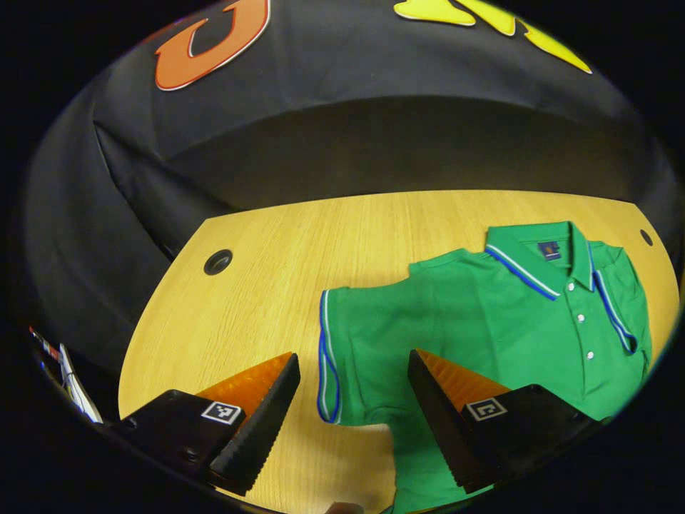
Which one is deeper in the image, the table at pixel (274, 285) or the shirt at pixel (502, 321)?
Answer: That would be the table.
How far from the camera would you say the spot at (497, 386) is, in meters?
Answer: 0.075 meters, roughly.
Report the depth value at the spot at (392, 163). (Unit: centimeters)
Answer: Somewhere near 29.2 centimeters.
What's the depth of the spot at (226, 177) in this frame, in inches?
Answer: The depth is 13.3 inches.
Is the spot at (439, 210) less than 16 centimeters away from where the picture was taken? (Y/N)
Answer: N
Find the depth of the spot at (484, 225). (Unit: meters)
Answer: Somewhere near 0.244 meters.
